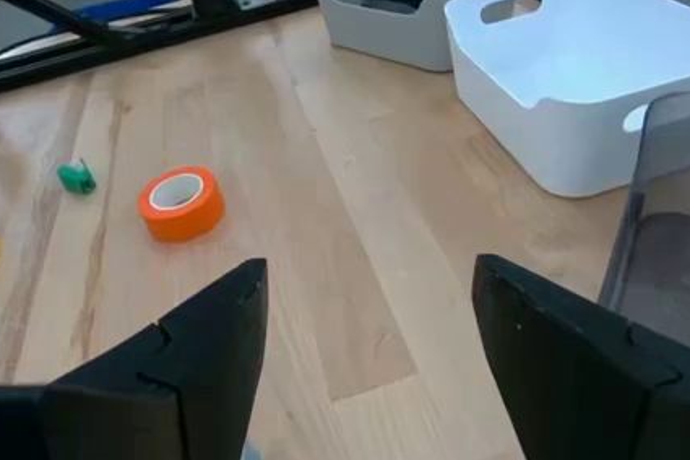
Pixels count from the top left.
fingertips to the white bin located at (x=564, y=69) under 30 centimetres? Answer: no
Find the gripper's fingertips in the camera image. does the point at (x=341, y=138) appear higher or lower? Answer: higher
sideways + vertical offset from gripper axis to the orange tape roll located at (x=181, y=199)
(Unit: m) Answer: 0.117 metres left, 0.098 metres down
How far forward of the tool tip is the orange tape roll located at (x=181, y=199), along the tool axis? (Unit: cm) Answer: approximately 28.3 centimetres
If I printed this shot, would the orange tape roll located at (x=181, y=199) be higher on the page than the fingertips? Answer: yes
